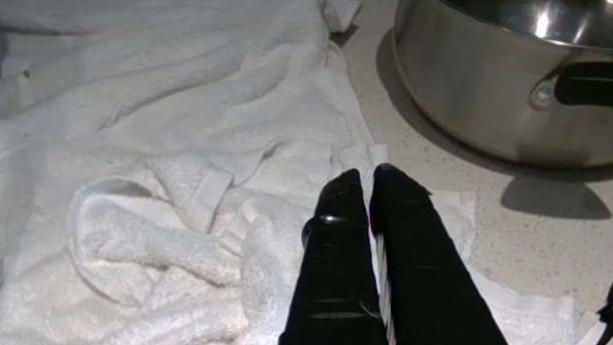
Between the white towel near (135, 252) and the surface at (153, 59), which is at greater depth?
The farther one is the surface at (153, 59).
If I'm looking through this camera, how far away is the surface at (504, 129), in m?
0.449 metres from the camera.
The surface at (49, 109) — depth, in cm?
48.8 centimetres from the camera.
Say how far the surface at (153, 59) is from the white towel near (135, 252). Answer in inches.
8.5 inches or so.
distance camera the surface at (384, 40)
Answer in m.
Close to 0.612 metres.
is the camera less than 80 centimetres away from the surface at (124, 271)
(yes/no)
yes
